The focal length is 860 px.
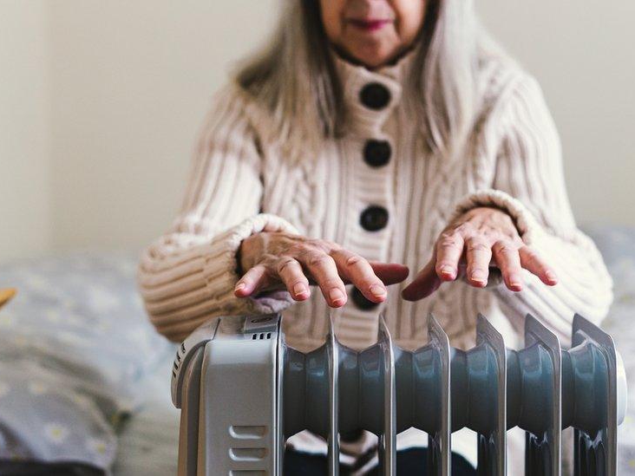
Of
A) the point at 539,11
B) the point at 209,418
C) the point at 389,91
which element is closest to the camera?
the point at 209,418

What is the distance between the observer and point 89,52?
228cm

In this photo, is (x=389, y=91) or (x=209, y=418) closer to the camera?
(x=209, y=418)

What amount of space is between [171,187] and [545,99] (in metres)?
0.99

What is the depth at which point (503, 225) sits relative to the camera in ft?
2.64

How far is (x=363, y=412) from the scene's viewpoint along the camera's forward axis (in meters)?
0.68

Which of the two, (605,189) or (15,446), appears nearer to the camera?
(15,446)

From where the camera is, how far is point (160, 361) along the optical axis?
5.77 feet

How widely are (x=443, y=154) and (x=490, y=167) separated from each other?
62 mm

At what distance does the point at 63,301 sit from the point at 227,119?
0.75 m

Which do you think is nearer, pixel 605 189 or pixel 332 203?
pixel 332 203

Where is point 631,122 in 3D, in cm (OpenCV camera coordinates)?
(74, -27, 203)

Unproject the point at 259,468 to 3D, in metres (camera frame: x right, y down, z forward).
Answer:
(-0.04, 0.17, 0.63)

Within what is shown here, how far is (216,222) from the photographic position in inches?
41.3

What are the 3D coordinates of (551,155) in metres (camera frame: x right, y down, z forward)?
(0.29, -0.10, 1.08)

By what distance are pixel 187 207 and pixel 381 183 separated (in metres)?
0.25

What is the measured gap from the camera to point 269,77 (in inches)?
46.7

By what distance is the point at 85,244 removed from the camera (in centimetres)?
238

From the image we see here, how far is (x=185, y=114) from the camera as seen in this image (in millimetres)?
2263

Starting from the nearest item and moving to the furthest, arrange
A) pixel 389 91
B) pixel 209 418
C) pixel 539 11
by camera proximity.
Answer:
pixel 209 418 < pixel 389 91 < pixel 539 11

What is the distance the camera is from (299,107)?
1116 mm

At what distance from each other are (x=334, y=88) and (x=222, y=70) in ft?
3.86

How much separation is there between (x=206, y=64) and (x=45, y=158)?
0.51 m
